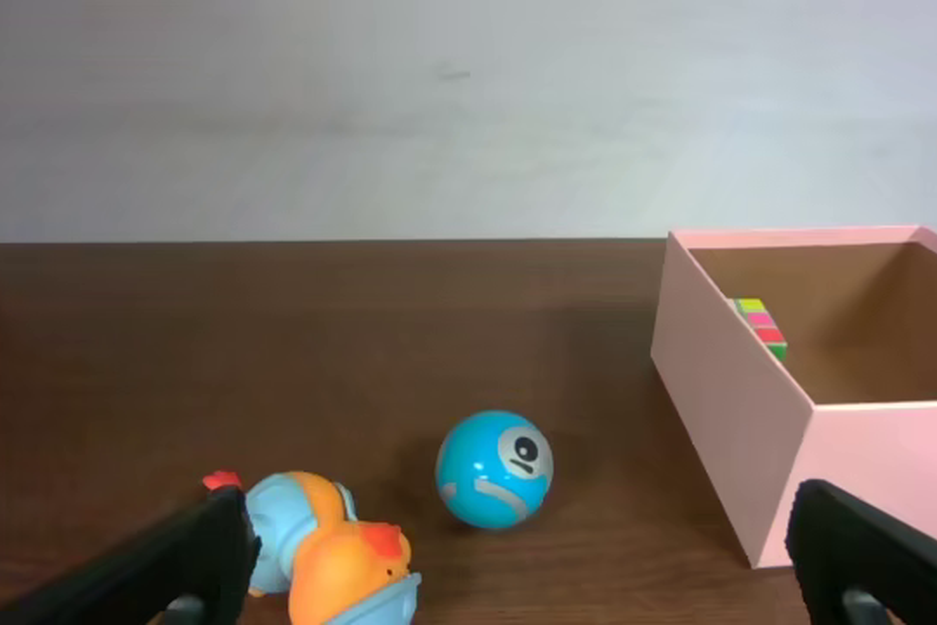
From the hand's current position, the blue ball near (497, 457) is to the left.
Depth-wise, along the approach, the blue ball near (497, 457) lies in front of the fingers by 13.4 centimetres.
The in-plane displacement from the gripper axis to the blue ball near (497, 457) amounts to 1.3 centimetres left and 10.2 centimetres down.
